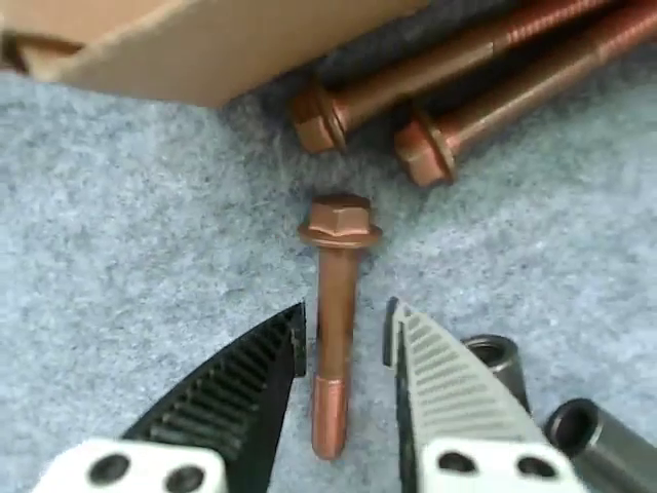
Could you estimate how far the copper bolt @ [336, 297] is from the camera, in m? approximately 0.117m
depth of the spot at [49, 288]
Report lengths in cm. approximately 12.9cm
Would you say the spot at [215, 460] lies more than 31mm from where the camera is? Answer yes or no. yes
